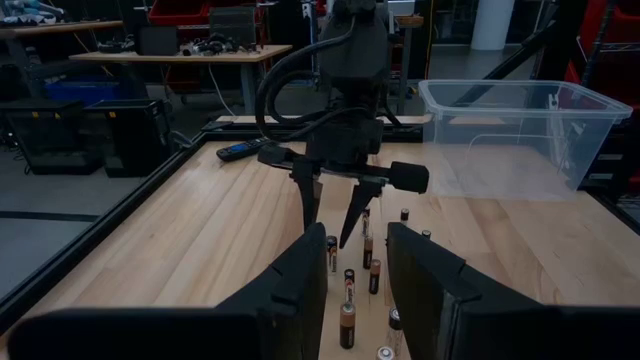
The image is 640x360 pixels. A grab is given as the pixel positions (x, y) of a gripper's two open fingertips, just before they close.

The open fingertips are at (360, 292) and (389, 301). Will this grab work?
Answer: No

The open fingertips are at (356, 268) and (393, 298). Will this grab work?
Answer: Yes

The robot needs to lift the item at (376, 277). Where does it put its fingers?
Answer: [[360, 279], [388, 286]]

